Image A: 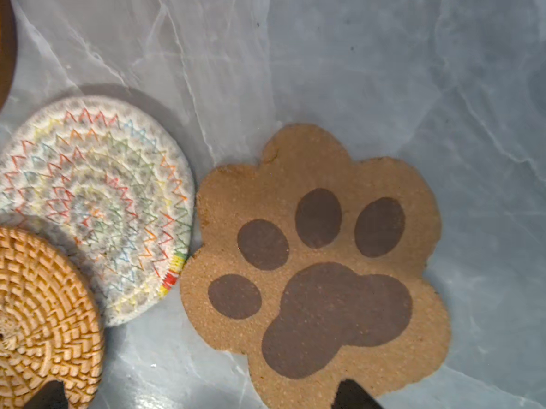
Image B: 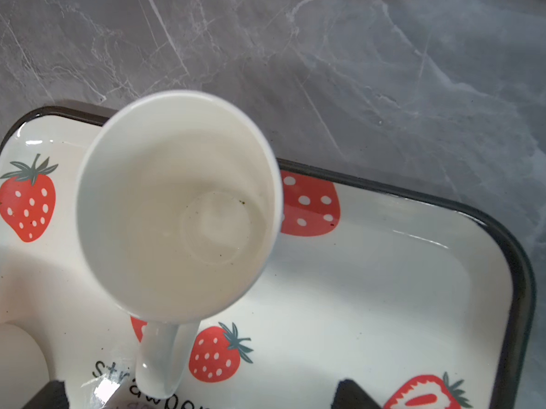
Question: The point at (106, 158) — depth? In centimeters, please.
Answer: 12.1

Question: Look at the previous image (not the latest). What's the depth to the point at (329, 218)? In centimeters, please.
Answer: 14.7

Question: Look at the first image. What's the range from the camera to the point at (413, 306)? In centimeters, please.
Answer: 15.0

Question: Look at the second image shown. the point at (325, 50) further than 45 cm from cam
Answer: no

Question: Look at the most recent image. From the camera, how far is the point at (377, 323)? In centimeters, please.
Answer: 20.2

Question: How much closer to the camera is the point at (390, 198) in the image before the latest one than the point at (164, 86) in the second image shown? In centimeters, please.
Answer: 8.4

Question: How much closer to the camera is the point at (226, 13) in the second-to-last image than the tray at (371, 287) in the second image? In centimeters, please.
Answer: 5.9

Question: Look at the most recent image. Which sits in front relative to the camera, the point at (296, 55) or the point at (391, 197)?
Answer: point at (391, 197)

